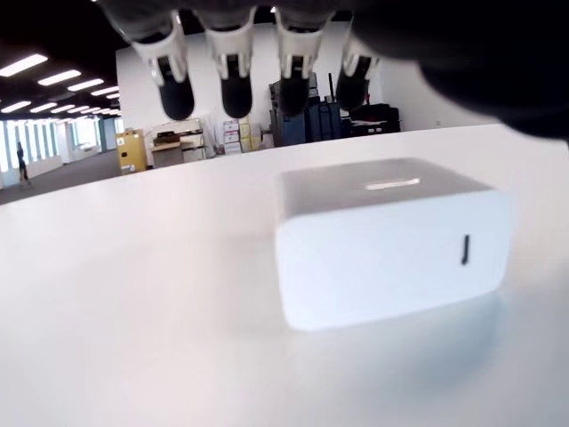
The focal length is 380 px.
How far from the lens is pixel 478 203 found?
7.8cm

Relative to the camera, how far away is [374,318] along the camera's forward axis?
8.8cm

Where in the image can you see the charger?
(392, 236)

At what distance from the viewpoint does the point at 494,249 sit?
82 mm

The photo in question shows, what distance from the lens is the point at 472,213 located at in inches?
3.11

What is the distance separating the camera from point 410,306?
8.7cm

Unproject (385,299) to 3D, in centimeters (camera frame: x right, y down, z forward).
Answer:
(2.5, 2.1, 8.6)

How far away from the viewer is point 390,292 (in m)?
0.086

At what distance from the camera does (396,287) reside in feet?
0.280

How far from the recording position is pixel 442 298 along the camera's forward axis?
8.7cm
